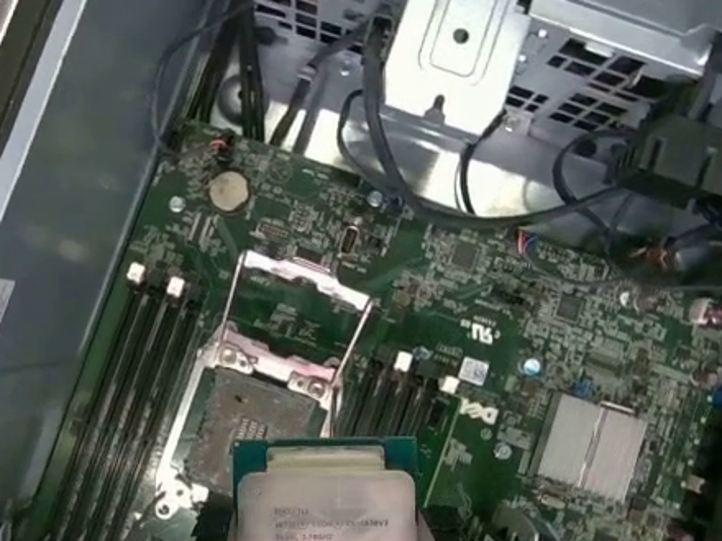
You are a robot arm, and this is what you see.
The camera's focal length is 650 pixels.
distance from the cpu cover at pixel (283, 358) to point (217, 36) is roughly 7.0in
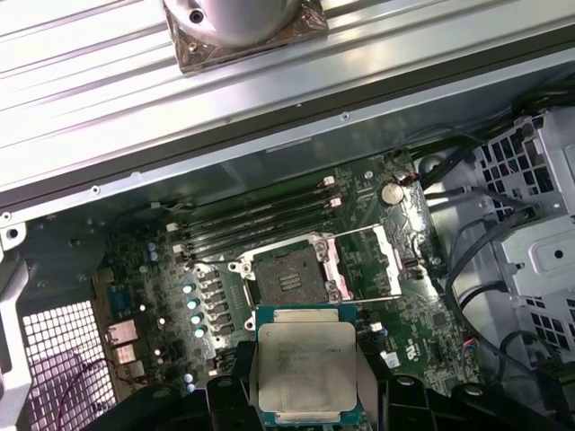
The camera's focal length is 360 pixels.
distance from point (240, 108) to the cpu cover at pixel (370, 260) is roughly 7.9in
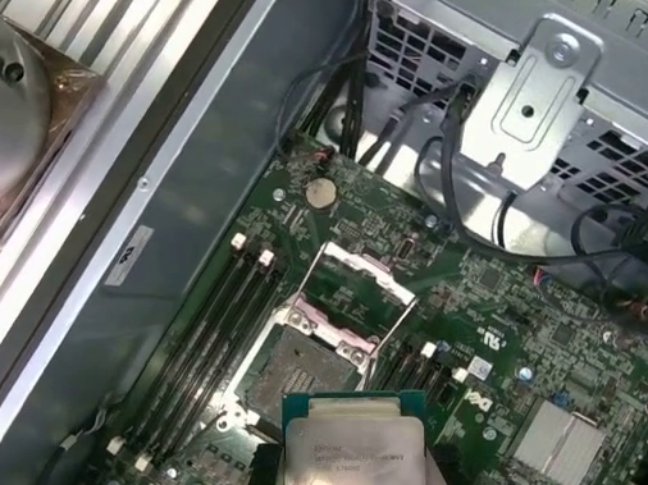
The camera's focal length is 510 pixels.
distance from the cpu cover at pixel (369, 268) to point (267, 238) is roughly 2.7in
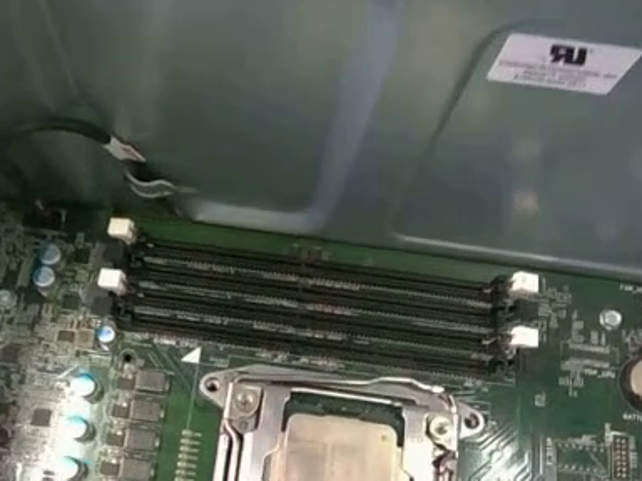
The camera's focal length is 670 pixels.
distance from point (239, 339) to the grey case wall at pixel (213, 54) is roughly 4.2in
